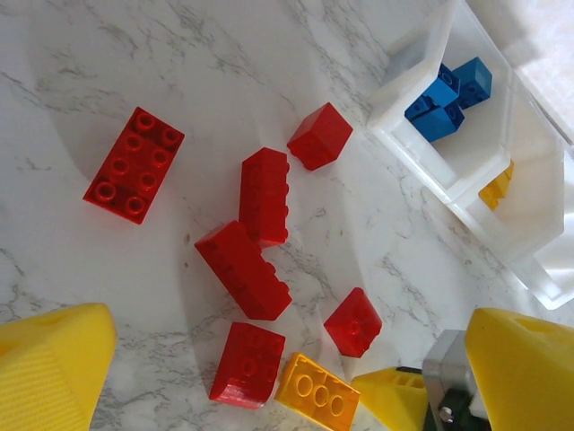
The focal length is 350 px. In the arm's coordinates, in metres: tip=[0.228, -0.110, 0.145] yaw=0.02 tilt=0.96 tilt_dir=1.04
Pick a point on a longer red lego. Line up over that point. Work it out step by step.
Longer red lego: at (128, 180)
Spot straight below the gripper: (149, 313)
Offset right in the picture ~ -0.024 m
Offset up in the picture ~ 0.070 m
Picture right, in the arm's axes = (cos(yaw), sin(yaw)) = (cos(0.02), sin(0.02)) = (1.000, 0.020)
Picture up, in the arm's axes = (-sin(yaw), cos(yaw)) = (-0.020, 1.000)
Move = offset right * picture right + offset up * picture up = -0.024 * (1.000, 0.020) + 0.070 * (-0.020, 1.000) = (-0.025, 0.070) m
Goal = tip + move = (0.228, -0.110) + (-0.025, 0.070) = (0.203, -0.040) m
Length of the move = sqrt((-0.025)**2 + 0.070**2) = 0.074 m
Lined up already (within 0.02 m)? 0.074 >= 0.02, so no
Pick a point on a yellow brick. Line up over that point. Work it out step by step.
Yellow brick: at (309, 390)
Spot straight below the gripper: (149, 313)
Offset right in the picture ~ 0.101 m
Offset up in the picture ~ -0.049 m
Picture right, in the arm's axes = (cos(yaw), sin(yaw)) = (cos(0.02), sin(0.02)) = (1.000, 0.020)
Picture up, in the arm's axes = (-sin(yaw), cos(yaw)) = (-0.020, 1.000)
Move = offset right * picture right + offset up * picture up = 0.101 * (1.000, 0.020) + (-0.049) * (-0.020, 1.000) = (0.102, -0.047) m
Goal = tip + move = (0.228, -0.110) + (0.102, -0.047) = (0.330, -0.157) m
Length of the move = sqrt(0.102**2 + (-0.047)**2) = 0.112 m
Lined up already (within 0.02 m)? 0.112 >= 0.02, so no
